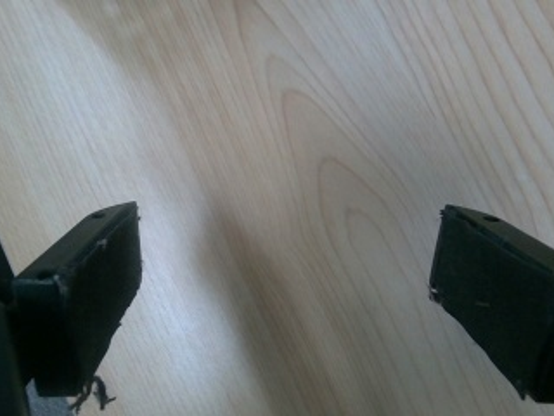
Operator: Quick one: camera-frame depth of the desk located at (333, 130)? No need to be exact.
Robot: About 14 cm
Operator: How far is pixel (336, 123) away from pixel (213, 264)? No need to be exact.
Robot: About 7 cm
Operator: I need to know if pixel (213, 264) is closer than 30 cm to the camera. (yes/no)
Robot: Yes
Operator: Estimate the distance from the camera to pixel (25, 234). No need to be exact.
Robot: About 14 cm
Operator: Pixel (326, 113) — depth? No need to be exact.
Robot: About 15 cm
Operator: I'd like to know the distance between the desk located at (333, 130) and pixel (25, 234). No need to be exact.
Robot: About 13 cm
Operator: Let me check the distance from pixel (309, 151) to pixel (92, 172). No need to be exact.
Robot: About 8 cm
